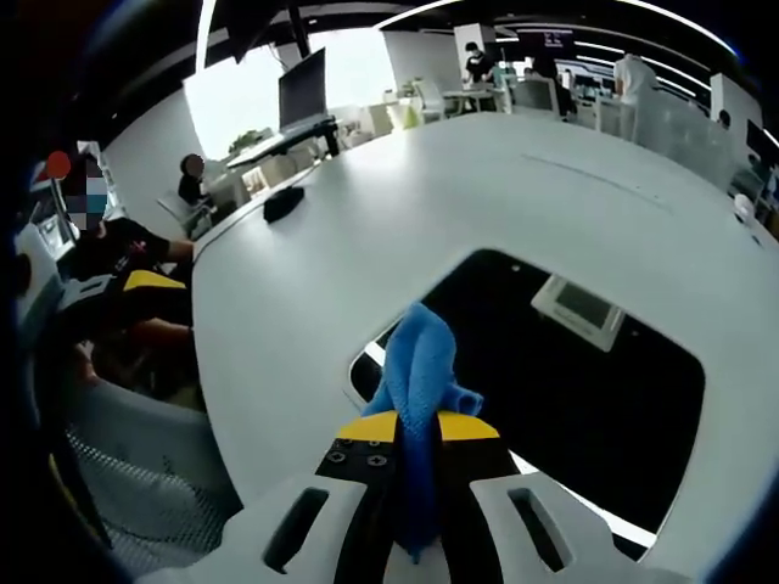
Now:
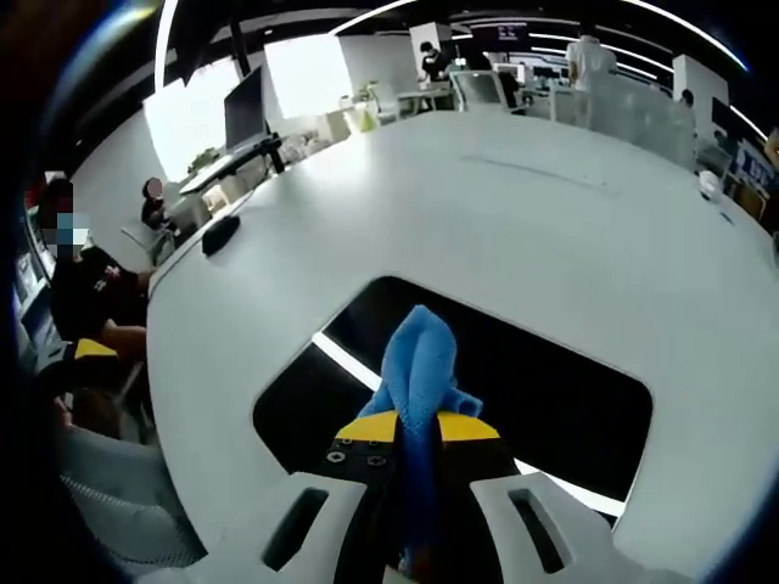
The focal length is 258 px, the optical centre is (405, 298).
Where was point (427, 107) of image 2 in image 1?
[471, 108]
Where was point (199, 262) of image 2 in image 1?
[257, 228]
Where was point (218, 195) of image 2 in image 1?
[258, 176]
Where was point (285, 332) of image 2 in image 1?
[376, 290]
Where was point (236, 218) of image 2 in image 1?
[300, 189]
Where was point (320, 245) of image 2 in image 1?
[402, 217]
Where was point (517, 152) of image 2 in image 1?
[573, 158]
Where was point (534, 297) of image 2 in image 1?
[603, 279]
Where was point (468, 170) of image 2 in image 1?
[532, 169]
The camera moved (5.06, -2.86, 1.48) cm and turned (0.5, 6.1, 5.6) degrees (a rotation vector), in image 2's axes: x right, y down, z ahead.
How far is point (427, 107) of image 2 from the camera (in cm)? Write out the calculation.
In image 1: (471, 108)
Lens distortion: too large to triangulate
Depth ≈ 305.8 cm
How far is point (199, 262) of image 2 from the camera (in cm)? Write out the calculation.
In image 1: (257, 228)
Lens distortion: too large to triangulate
Depth ≈ 33.5 cm
